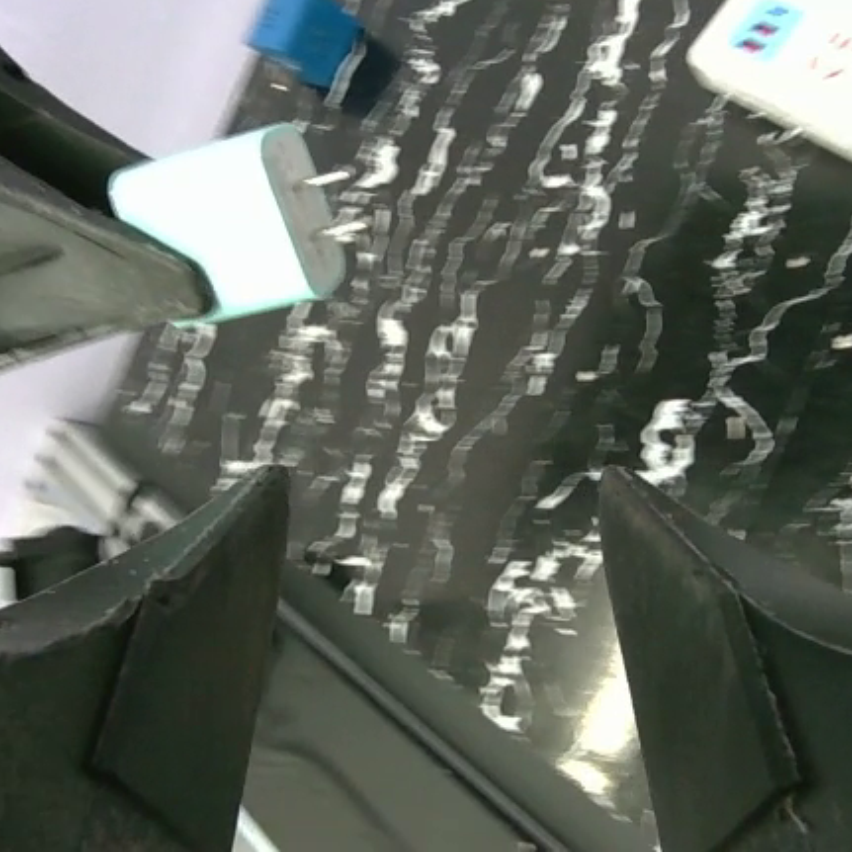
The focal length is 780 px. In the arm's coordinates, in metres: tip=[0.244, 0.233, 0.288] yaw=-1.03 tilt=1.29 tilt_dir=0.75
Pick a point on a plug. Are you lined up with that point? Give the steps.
Plug: pixel (236, 222)
Spot straight below the gripper: (783, 590)
Gap right in the picture: about -0.046 m
Gap up in the picture: about 0.065 m
Picture right, in the arm's axes = (cos(yaw), sin(yaw)) = (cos(-1.03), sin(-1.03)) = (0.515, -0.857)
Picture up, in the arm's axes = (-sin(yaw), cos(yaw)) = (0.857, 0.515)
Move = gap right * picture right + gap up * picture up = -0.046 * (0.515, -0.857) + 0.065 * (0.857, 0.515) = (0.032, 0.073) m
Target = tip + move = (0.244, 0.233) + (0.032, 0.073) = (0.276, 0.306) m
Length of the move = sqrt(0.032^2 + 0.073^2) = 0.080 m
Lined up (within 0.02 m)? 0.080 >= 0.02, so no
